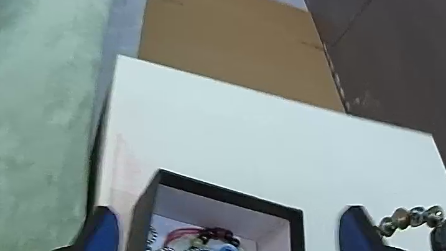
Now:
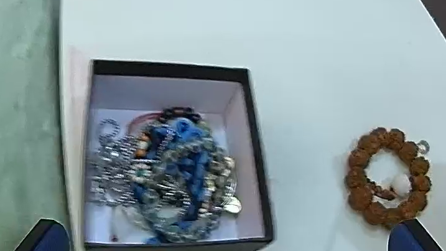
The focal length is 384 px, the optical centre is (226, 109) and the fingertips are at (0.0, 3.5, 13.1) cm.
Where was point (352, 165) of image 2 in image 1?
out of view
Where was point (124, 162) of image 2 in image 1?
out of view
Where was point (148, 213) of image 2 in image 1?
out of view
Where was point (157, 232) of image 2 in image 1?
out of view
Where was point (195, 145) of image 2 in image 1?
out of view
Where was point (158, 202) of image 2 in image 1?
out of view
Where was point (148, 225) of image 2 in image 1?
out of view
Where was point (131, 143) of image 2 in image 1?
out of view
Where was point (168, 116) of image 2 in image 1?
[210, 235]
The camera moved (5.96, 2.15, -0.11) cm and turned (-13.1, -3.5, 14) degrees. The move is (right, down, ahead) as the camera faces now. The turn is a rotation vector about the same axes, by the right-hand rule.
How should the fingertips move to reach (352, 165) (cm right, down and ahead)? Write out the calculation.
Match in image 1: out of view, so can't triangulate
Estimated depth ≈ 29.9 cm
Right of the camera ≈ 10.2 cm
Down from the camera ≈ 4.6 cm
Offset = (right, down, depth) - fingertips = (10.2, 4.6, 29.9) - (0.0, 3.5, 13.1) = (10.2, 1.1, 16.8) cm
Between the fingers? no
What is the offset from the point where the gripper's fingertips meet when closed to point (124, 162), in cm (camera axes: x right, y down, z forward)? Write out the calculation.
Match in image 1: out of view, so can't triangulate
Estimated depth ≈ 24.2 cm
Right of the camera ≈ -6.7 cm
Down from the camera ≈ 3.4 cm
Offset = (right, down, depth) - fingertips = (-6.7, 3.4, 24.2) - (0.0, 3.5, 13.1) = (-6.7, -0.1, 11.1) cm
Between the fingers? no
